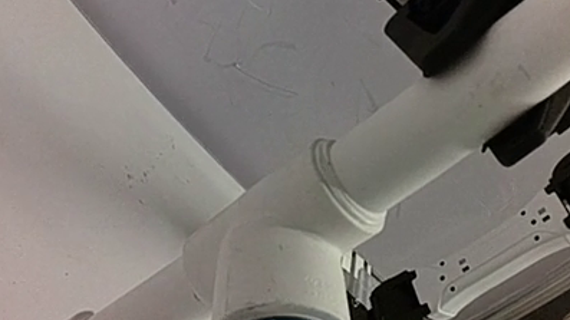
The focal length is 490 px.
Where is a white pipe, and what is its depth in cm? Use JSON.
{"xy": [559, 32], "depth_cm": 11.7}
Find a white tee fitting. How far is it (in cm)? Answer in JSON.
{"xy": [272, 250], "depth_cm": 12.9}
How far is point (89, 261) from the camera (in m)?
0.400
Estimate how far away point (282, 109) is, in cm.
67.8
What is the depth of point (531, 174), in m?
0.690
